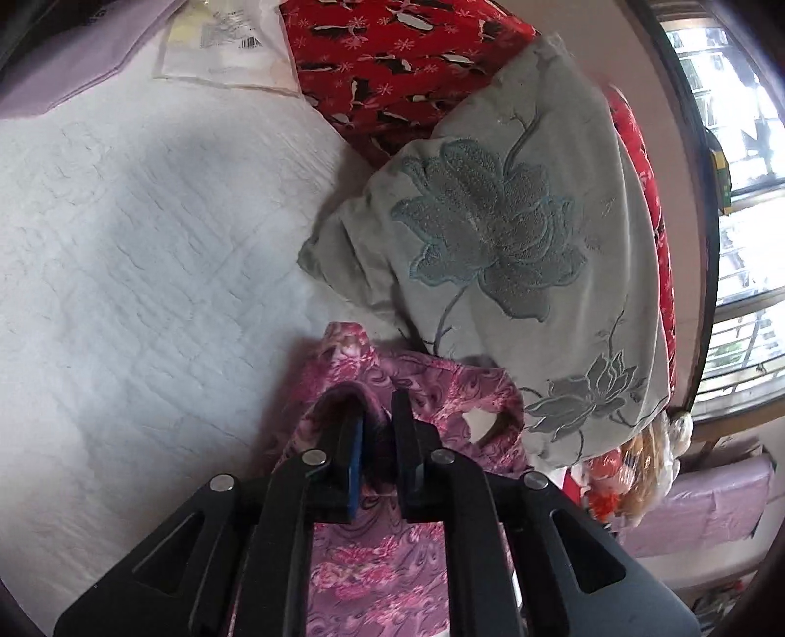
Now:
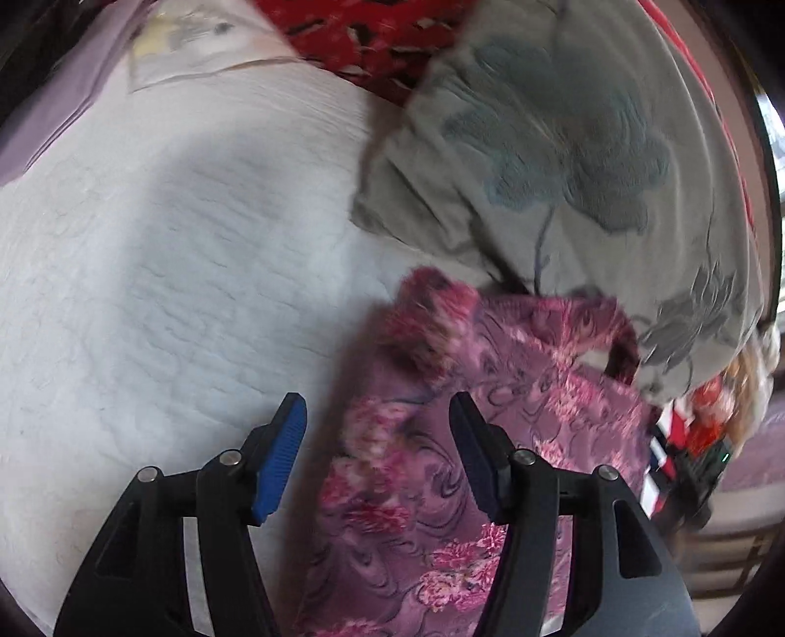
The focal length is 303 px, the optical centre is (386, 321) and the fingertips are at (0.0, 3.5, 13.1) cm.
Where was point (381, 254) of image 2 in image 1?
[314, 296]
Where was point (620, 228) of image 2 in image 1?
[522, 315]
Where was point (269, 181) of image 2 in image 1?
[242, 210]
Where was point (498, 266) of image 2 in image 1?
[408, 326]
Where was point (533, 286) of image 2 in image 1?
[432, 348]
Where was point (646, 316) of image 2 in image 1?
[537, 389]
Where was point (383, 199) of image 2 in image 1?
[328, 253]
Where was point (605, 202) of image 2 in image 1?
[512, 292]
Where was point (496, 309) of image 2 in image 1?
[396, 361]
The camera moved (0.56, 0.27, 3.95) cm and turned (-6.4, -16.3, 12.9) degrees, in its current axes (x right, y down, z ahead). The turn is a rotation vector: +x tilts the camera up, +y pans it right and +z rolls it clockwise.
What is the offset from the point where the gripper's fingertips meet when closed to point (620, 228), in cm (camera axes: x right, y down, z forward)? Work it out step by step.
Match in image 1: (522, 315)
Lens distortion: too large to triangulate
Depth by eye ~ 16.9 cm
Right of the camera ~ 17.7 cm
Down from the camera ~ -7.0 cm
From the fingertips = (right, down, depth) - fingertips = (17.7, -7.0, 16.9) - (0.0, 3.5, 13.1) = (17.7, -10.5, 3.8) cm
Between the fingers? no
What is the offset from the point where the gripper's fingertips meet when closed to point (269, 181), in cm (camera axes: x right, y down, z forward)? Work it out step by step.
Match in image 1: (242, 210)
Lens distortion: too large to triangulate
Depth by eye ~ 14.2 cm
Right of the camera ~ -6.3 cm
Down from the camera ~ -7.6 cm
From the fingertips = (right, down, depth) - fingertips = (-6.3, -7.6, 14.2) - (0.0, 3.5, 13.1) = (-6.3, -11.1, 1.1) cm
Between the fingers? no
